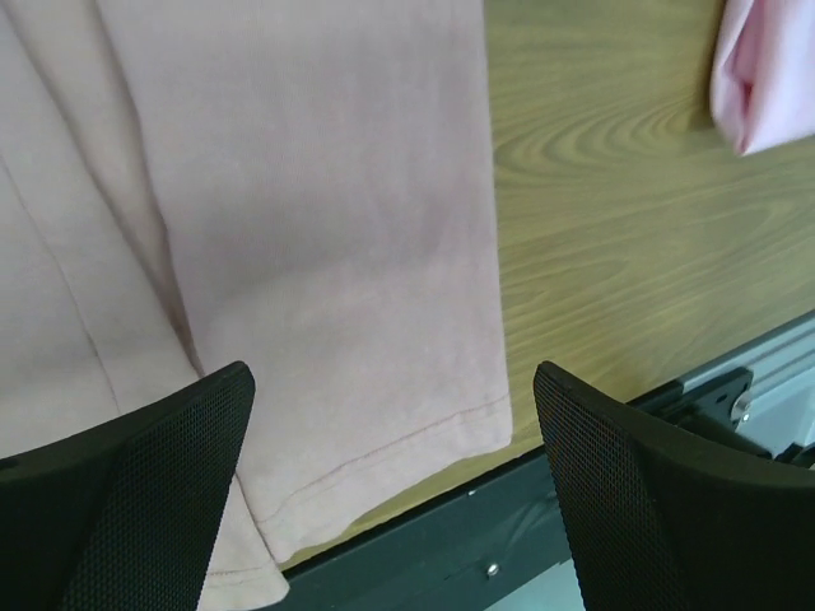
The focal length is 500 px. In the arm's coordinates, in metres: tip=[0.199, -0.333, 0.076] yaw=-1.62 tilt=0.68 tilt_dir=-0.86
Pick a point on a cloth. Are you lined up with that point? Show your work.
Cloth: at (762, 83)
Spot straight below the gripper: (313, 300)
Error right in the image: about 0.230 m
Error up in the image: about 0.079 m
Image right, in the arm's axes = (cos(yaw), sin(yaw)) = (cos(-1.62), sin(-1.62)) = (-0.049, -0.999)
Image up, in the arm's axes = (-sin(yaw), cos(yaw)) = (0.999, -0.049)
Move = error right * image right + error up * image up = 0.230 * (-0.049, -0.999) + 0.079 * (0.999, -0.049) = (0.068, -0.234) m
Goal = tip + move = (0.199, -0.333) + (0.068, -0.234) = (0.267, -0.567) m
Distance to move = sqrt(0.068^2 + (-0.234)^2) = 0.244 m
Lined up (within 0.02 m)? 0.244 >= 0.02, so no
